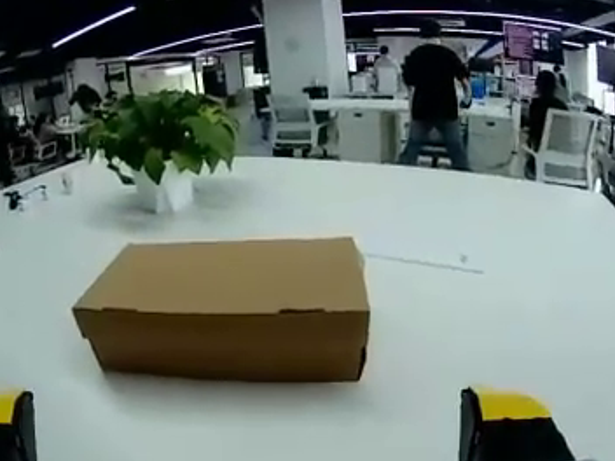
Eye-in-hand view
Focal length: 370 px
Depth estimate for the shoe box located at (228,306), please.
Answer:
32.6 centimetres
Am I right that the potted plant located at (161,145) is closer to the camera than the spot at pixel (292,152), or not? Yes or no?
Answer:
Yes
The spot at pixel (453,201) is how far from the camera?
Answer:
81.8 centimetres
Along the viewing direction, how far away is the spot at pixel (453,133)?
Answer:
268.8 centimetres
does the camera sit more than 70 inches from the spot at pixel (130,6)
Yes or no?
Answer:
Yes
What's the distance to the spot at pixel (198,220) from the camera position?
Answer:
78.2 centimetres
